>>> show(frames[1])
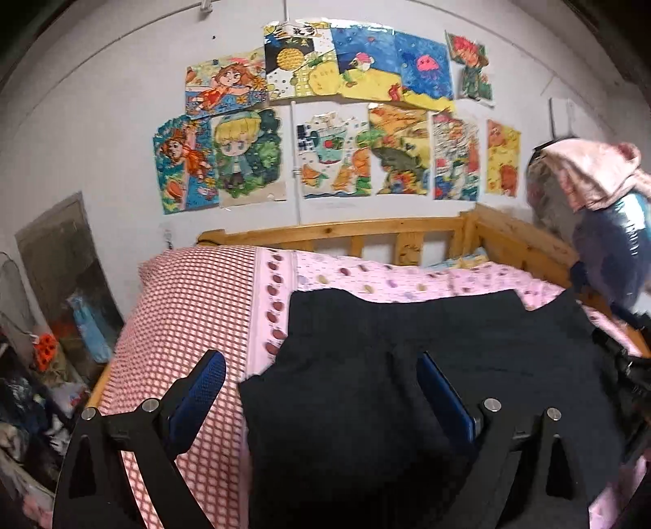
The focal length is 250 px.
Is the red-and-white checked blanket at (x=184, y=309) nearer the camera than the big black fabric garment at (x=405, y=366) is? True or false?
False.
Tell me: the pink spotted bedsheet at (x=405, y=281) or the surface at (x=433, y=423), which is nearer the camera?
The surface at (x=433, y=423).
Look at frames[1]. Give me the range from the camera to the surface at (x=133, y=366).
23.2 cm.
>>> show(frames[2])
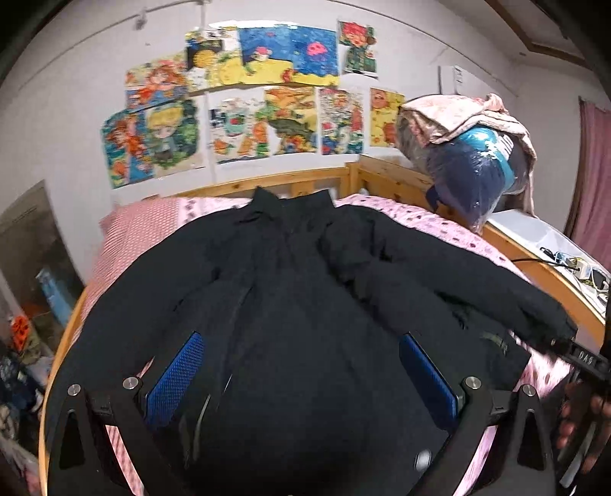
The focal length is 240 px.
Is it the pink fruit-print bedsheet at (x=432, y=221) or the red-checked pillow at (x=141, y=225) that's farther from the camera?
The pink fruit-print bedsheet.
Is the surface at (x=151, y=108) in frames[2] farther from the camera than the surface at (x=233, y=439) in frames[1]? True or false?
True.
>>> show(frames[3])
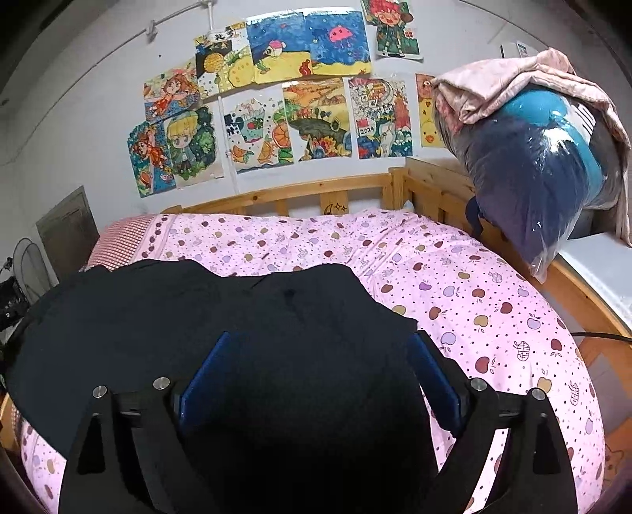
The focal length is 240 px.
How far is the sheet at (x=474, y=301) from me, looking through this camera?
25.4 cm.
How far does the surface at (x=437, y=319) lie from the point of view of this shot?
25.5 cm.
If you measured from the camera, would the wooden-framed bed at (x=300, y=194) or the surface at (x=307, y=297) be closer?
The surface at (x=307, y=297).
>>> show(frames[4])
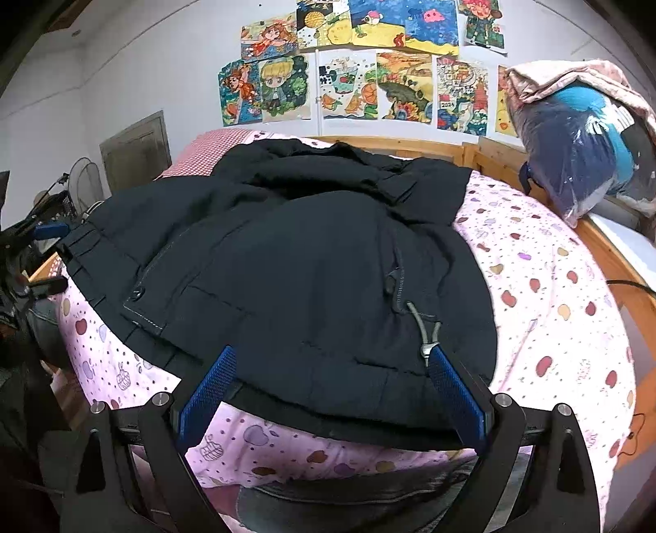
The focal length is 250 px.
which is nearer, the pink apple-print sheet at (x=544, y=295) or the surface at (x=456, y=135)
The pink apple-print sheet at (x=544, y=295).
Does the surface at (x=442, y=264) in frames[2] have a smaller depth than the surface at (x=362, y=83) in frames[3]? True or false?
True.
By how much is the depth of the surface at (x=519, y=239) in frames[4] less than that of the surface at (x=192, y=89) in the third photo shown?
47.4 cm.
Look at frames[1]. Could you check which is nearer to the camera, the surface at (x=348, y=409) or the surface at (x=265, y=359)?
The surface at (x=348, y=409).
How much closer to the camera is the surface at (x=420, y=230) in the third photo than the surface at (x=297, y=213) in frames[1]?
44.2 cm.
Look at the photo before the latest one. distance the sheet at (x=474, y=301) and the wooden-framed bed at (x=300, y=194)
82.1 cm.
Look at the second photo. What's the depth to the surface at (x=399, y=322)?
24.9 cm.
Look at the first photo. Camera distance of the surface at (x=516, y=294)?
37.4 cm.
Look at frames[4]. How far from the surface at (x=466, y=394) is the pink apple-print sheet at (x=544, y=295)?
20.2 cm.
